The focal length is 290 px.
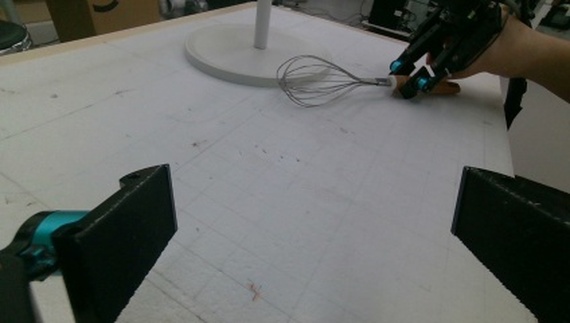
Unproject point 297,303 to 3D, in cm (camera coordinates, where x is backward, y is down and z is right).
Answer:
(-15.9, 7.7, 0.7)

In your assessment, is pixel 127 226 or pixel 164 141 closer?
pixel 127 226

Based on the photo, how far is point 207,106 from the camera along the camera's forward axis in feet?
1.00

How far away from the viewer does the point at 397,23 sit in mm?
2867

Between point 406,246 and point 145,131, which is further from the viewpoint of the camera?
point 145,131

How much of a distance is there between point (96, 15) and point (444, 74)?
1.73 metres

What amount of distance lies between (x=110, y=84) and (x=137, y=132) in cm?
10.2

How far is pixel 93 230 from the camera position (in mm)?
58

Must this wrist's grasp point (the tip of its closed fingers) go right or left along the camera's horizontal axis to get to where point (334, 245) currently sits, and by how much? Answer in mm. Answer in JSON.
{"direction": "right", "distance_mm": 23}

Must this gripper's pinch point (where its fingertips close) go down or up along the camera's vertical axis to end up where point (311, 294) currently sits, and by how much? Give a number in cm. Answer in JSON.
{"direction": "down", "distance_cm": 6.7}

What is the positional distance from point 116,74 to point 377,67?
37.0 cm

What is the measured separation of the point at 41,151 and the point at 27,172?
0.083 ft

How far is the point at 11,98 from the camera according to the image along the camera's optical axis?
0.27 meters

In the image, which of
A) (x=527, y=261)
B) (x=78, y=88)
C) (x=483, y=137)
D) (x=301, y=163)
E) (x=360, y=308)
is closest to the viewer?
(x=527, y=261)

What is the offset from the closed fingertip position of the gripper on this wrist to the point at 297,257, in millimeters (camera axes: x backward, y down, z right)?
(-68, 52, -2)

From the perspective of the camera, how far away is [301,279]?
17.0 cm

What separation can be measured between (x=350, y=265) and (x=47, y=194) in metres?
0.20

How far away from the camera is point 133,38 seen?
42.3 centimetres

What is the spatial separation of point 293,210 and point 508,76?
1.195 feet

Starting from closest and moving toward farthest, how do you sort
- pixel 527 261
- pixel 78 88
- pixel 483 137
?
pixel 527 261 → pixel 78 88 → pixel 483 137

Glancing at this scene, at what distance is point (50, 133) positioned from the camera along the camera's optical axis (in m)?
0.24

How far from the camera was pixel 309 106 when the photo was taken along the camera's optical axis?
339mm

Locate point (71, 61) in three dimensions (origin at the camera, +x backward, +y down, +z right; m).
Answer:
(-0.341, -0.118, -0.251)

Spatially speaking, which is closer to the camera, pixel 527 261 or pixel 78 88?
pixel 527 261

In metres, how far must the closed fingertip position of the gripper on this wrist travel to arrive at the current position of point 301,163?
0.14

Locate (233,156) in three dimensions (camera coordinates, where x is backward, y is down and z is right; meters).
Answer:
(-0.248, -0.004, -0.044)

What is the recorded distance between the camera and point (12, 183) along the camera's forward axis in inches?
7.58
